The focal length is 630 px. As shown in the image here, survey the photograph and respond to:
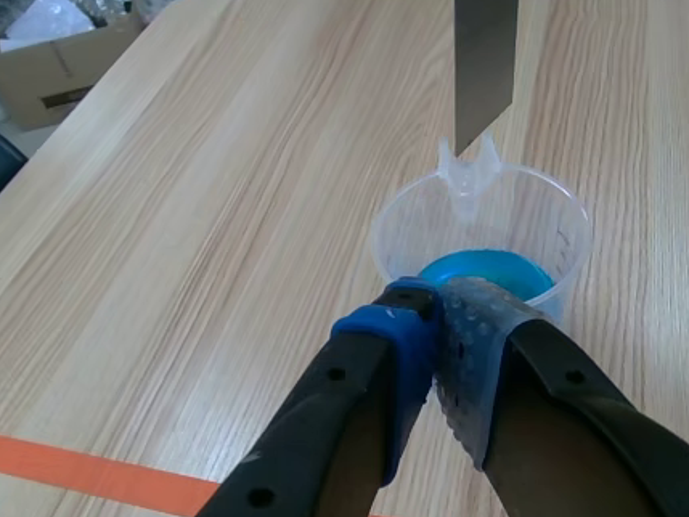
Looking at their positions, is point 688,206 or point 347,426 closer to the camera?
point 347,426

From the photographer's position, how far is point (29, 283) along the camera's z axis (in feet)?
1.427

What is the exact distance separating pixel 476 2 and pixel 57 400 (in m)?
0.301

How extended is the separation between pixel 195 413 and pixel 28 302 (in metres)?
0.163

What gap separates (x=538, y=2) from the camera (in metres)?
0.578

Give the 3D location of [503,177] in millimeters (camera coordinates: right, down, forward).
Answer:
(75, -38, 297)

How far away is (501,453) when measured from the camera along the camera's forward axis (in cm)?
9.0

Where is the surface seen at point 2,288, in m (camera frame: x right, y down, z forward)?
(-0.231, 0.021, 0.437)

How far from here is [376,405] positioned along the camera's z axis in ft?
0.267

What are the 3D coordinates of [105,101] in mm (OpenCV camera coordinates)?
(-213, -139, 589)

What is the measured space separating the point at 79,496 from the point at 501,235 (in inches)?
9.86

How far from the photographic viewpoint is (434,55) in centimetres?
54.7

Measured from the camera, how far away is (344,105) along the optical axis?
0.518 m

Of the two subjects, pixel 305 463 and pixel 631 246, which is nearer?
pixel 305 463

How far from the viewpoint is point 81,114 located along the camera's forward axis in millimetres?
581

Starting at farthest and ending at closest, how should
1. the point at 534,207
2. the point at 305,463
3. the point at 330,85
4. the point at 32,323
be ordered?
the point at 330,85, the point at 32,323, the point at 534,207, the point at 305,463

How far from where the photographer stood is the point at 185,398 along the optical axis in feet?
1.130

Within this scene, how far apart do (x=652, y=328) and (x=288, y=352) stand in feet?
0.644

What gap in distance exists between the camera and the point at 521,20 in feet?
1.839

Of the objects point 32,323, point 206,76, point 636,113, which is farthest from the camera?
point 206,76

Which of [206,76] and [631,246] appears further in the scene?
[206,76]

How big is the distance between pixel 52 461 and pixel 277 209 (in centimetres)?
20.9

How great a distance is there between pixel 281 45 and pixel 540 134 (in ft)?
0.893
